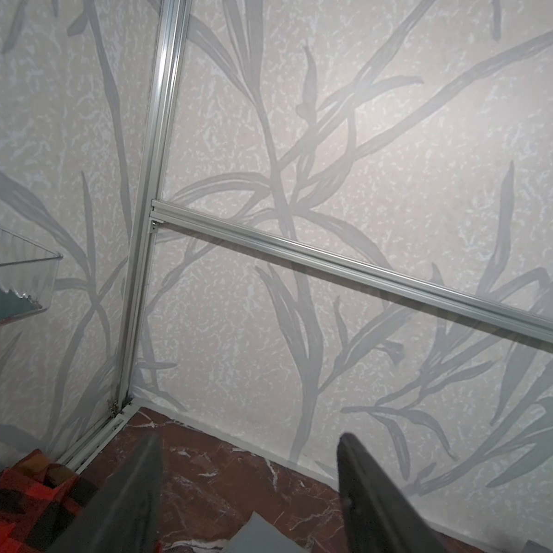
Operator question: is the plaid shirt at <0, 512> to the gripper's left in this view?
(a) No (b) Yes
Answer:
b
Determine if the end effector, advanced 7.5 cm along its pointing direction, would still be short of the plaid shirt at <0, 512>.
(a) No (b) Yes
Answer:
b
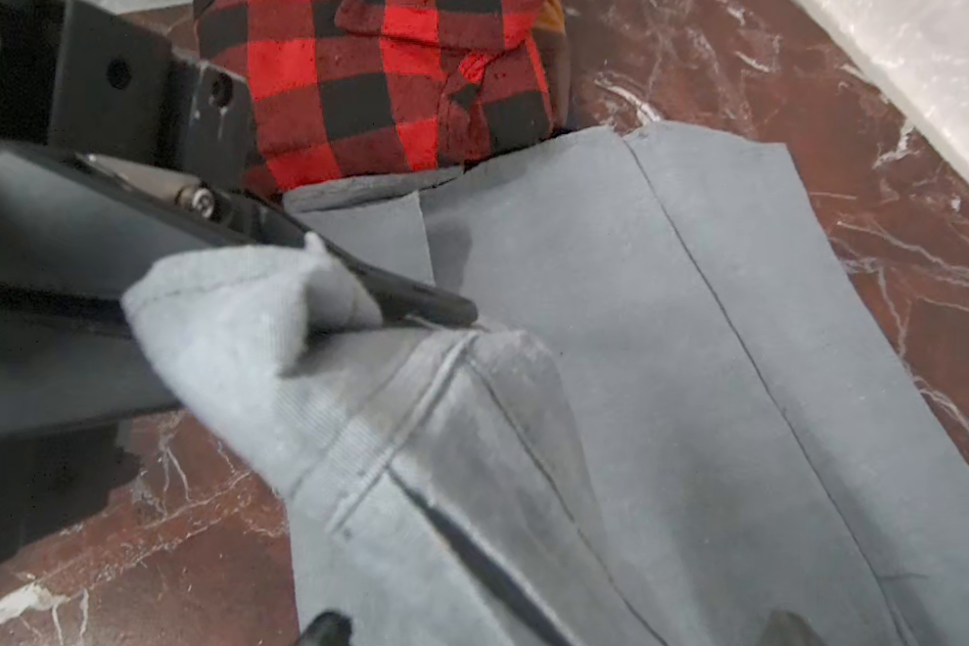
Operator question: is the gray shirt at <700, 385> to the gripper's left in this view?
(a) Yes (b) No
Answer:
b
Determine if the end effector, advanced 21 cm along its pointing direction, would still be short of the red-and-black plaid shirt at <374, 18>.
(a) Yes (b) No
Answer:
a
